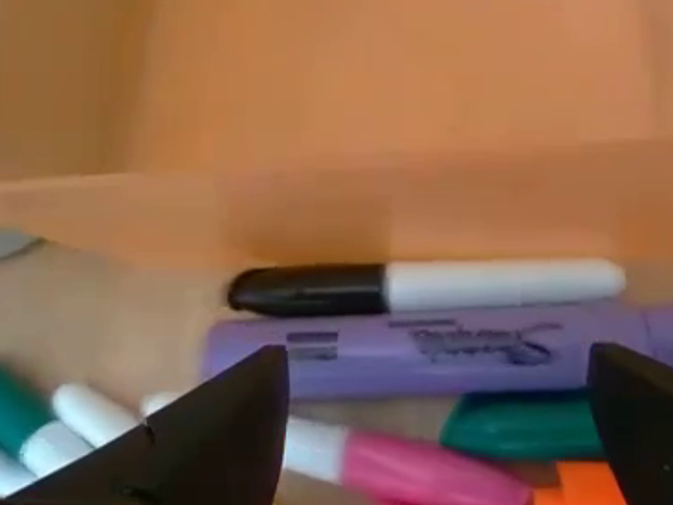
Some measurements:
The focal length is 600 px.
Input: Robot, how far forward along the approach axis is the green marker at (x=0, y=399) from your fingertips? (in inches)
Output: 1.1 in
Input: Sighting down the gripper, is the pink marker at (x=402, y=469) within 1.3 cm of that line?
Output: no
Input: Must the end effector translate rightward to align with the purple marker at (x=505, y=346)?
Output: yes
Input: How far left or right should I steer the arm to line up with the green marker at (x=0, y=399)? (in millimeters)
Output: left by 104 mm
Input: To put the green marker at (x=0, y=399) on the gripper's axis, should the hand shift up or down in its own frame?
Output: down
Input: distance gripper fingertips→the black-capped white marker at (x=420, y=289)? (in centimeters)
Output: 2.4 cm
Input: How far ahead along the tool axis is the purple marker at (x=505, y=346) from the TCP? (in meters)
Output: 0.012 m
